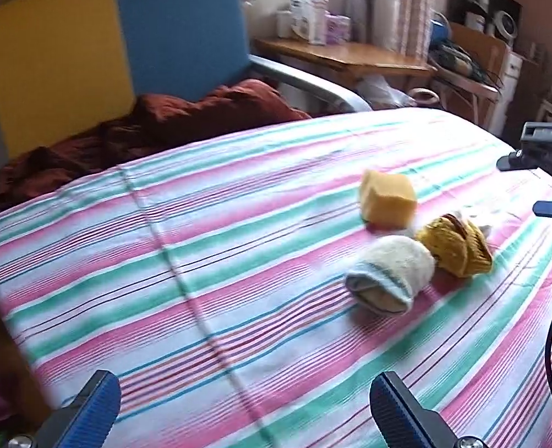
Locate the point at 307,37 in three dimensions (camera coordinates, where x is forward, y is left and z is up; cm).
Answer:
(116.1, -13.4, 72.5)

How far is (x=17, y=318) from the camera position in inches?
8.72

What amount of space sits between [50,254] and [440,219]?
38.0 cm

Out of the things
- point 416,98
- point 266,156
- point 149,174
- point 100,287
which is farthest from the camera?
point 416,98

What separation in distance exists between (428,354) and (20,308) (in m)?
0.35

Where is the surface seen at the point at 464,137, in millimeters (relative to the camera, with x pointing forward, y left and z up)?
(607, -388, 191)

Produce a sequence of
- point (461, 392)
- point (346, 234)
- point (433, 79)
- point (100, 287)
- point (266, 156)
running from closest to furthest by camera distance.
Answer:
1. point (461, 392)
2. point (100, 287)
3. point (346, 234)
4. point (266, 156)
5. point (433, 79)

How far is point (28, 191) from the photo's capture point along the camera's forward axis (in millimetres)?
498

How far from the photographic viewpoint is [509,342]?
23.5 centimetres

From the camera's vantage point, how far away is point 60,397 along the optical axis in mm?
176

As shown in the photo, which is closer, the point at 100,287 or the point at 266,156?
the point at 100,287

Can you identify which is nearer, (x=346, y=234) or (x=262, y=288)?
(x=262, y=288)

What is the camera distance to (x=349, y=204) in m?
0.38

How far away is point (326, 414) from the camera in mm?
187

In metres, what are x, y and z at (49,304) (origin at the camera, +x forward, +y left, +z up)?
(0.238, 0.195, -0.064)

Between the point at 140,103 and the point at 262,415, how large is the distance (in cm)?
75.4

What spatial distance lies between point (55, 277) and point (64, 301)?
0.04m

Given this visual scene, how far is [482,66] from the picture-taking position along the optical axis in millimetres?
1609

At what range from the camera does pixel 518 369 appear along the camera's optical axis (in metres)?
0.21

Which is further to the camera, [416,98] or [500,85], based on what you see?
[500,85]

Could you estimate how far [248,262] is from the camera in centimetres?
29.3

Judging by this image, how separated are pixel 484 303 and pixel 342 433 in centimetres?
19.1

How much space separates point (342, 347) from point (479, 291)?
0.536 feet
